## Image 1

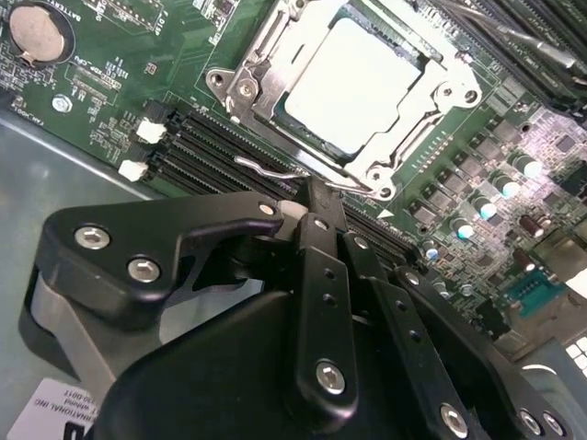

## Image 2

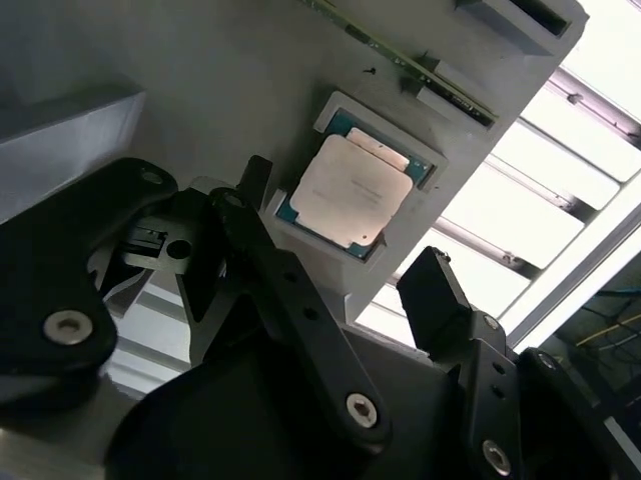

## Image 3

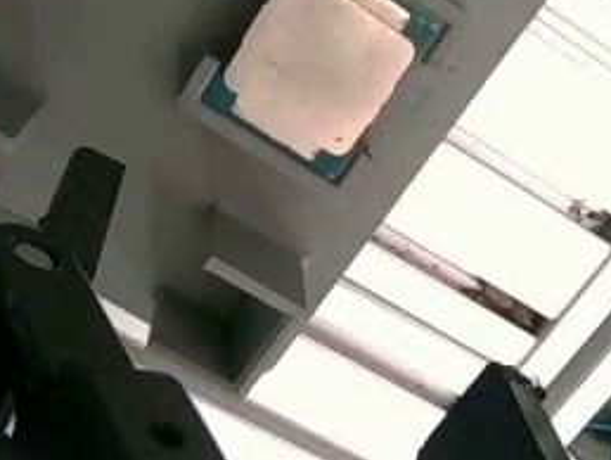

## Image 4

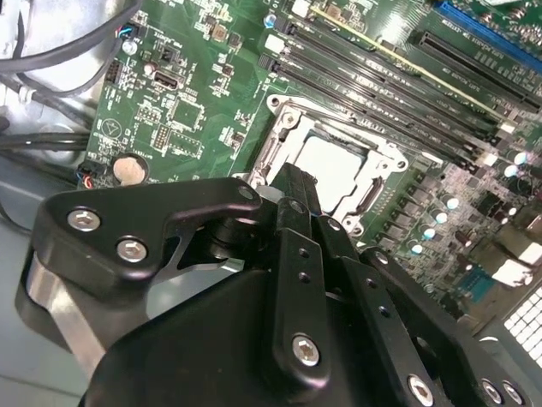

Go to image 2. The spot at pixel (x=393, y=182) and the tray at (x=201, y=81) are 3.6 in apart.
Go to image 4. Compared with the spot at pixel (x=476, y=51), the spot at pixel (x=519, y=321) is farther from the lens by 1.4 in.
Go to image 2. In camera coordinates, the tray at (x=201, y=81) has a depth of 6.5 in.
